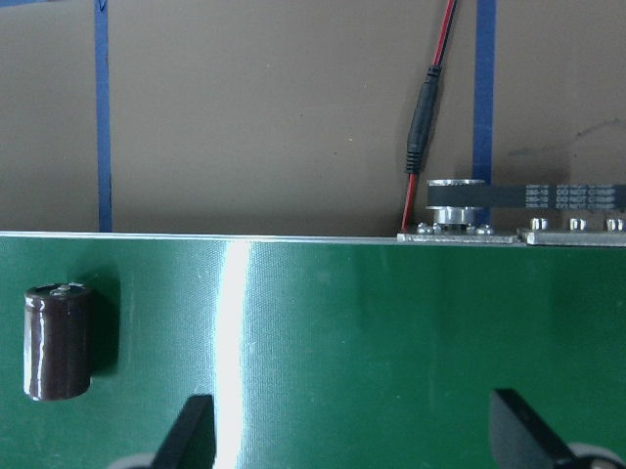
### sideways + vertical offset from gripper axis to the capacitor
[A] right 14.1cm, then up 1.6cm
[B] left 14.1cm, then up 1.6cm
B

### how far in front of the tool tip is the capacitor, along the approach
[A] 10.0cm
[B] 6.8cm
B

